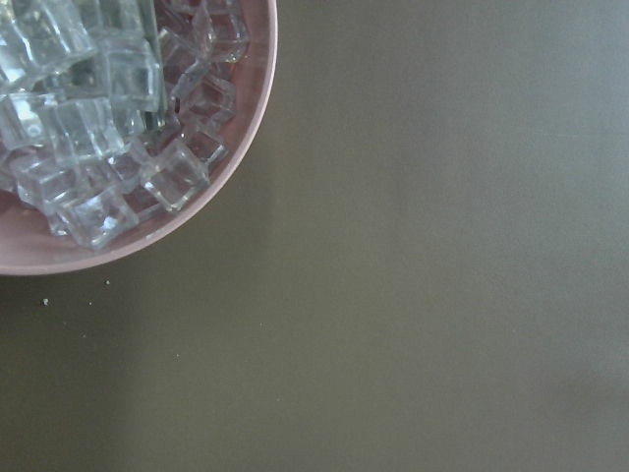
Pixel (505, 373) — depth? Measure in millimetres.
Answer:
324 mm
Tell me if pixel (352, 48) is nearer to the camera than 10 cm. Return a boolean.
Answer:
false
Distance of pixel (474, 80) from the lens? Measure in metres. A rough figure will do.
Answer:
0.31 m
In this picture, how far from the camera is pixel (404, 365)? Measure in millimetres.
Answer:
313 mm
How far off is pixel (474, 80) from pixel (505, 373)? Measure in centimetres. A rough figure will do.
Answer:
21 cm
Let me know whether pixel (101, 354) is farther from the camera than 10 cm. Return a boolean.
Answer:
true
